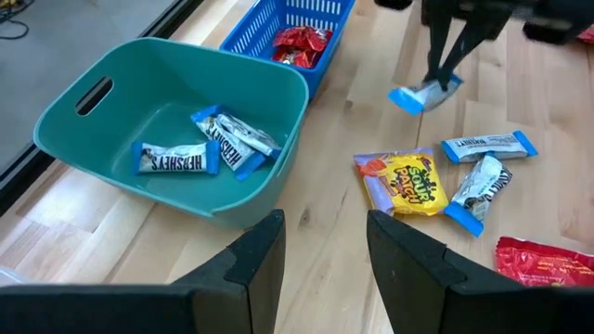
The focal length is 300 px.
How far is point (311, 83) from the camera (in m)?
0.314
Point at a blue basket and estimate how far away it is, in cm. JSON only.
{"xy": [277, 27], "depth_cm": 41.3}
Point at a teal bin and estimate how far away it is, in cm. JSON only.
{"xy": [176, 130], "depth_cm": 32.8}
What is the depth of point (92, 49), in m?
1.778
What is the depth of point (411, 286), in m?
0.072
